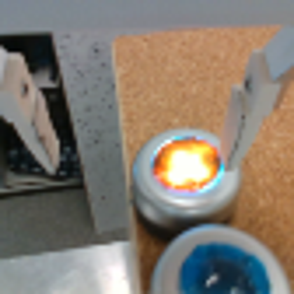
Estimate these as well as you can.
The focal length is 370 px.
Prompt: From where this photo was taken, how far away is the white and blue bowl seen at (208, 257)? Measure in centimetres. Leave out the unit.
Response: 17.9

